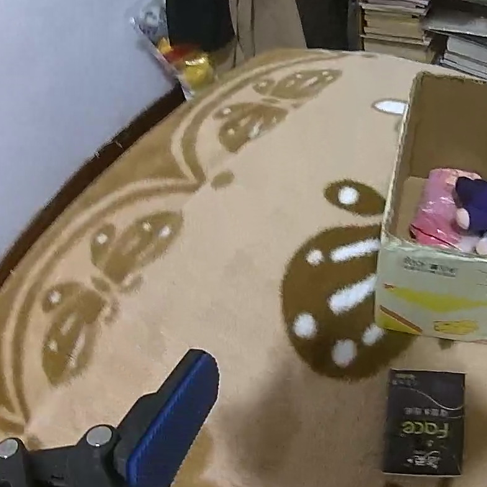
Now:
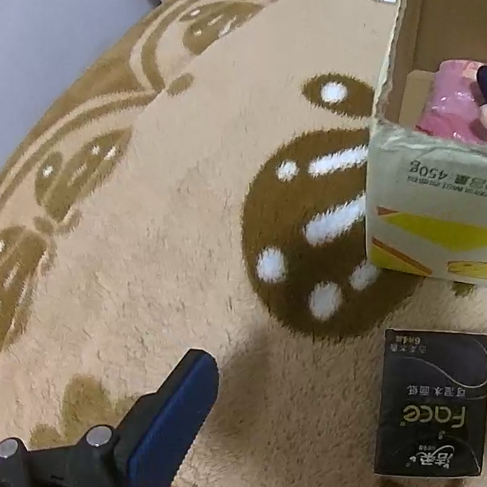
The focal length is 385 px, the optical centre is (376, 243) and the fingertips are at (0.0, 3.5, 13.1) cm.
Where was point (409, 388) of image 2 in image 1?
[405, 409]
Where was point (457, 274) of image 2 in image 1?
[440, 331]
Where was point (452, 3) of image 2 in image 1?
[437, 128]
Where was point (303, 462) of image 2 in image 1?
[327, 469]
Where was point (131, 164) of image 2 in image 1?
[185, 244]
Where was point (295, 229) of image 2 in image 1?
[322, 300]
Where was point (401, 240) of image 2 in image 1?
[400, 307]
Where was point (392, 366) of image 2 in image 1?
[393, 394]
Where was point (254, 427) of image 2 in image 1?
[290, 443]
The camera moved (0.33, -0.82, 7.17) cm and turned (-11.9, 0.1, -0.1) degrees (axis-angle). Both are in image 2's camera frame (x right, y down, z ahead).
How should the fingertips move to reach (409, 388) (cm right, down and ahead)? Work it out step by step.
Match in image 1: (405, 409)
Lens distortion: too large to triangulate
Depth by eye ≈ 15.0 cm
Right of the camera ≈ 1.3 cm
Down from the camera ≈ 6.0 cm
From the fingertips = (right, down, depth) - fingertips = (1.3, 6.0, 15.0) - (0.0, 3.5, 13.1) = (1.3, 2.5, 1.9) cm
Between the fingers? no
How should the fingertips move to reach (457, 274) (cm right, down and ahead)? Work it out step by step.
Match in image 1: (440, 331)
Lens distortion: too large to triangulate
Depth by eye ≈ 17.8 cm
Right of the camera = (x - centre x) · depth / focal length = (457 - 376) · 17.8 / 385 = 3.7 cm
Down from the camera = (y - centre y) · depth / focal length = (274 - 243) · 17.8 / 385 = 1.4 cm
From the fingertips = (right, down, depth) - fingertips = (3.7, 1.4, 17.8) - (0.0, 3.5, 13.1) = (3.7, -2.1, 4.7) cm
Between the fingers? no
